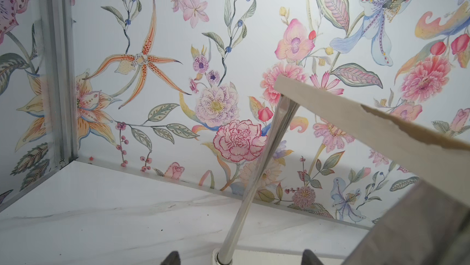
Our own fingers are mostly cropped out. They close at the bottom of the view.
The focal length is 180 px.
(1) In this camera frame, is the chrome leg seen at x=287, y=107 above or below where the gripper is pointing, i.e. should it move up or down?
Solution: up
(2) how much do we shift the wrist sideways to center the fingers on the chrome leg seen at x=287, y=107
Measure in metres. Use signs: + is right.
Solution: 0.050
